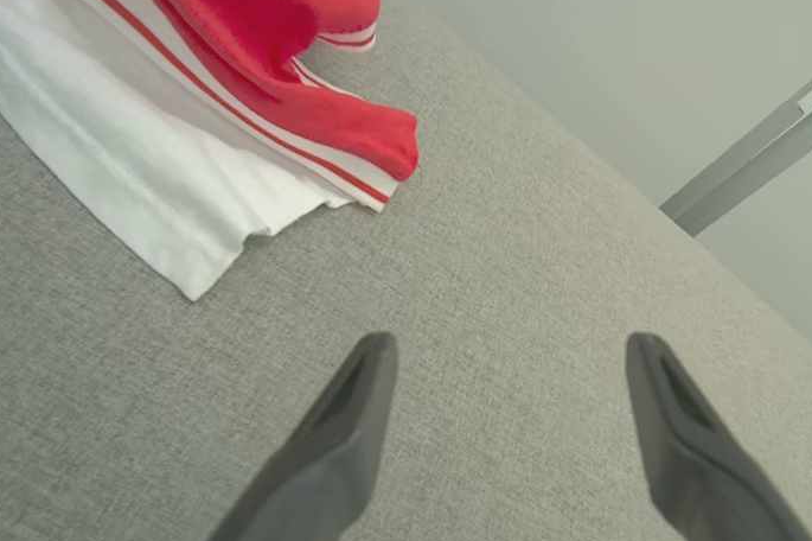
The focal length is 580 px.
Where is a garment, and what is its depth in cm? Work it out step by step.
Pixel: (177, 179)
Opposite edges: (62, 180), (154, 63)
Size in the image = sqrt((154 - 62)**2 + (180 - 63)**2) = 149 px
True size ~ 4.9 cm
Depth = focal length * true size / size in the image = 580 * 4.9 / 149 = 19.1 cm
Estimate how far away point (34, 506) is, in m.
0.140
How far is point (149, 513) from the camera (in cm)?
15.3
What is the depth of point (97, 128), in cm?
17.5
